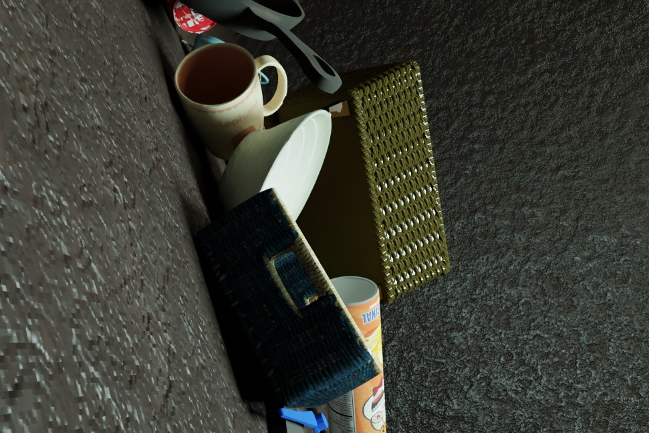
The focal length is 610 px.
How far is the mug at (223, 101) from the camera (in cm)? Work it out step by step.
Opposite edges: (197, 133), (277, 61)
Real size ≈ 11.2 cm
Size in pixels = √((277 - 197)² + (133 - 61)²) = 108 px
Distance from the camera = focal length × real size / size in pixels = 610 × 11.2 / 108 = 63.3 cm
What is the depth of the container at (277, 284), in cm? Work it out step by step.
Opposite edges: (229, 210), (337, 397)
Real size ≈ 17.7 cm
Size in pixels = √((337 - 229)² + (397 - 210)²) = 216 px
Distance from the camera = focal length × real size / size in pixels = 610 × 17.7 / 216 = 50.0 cm
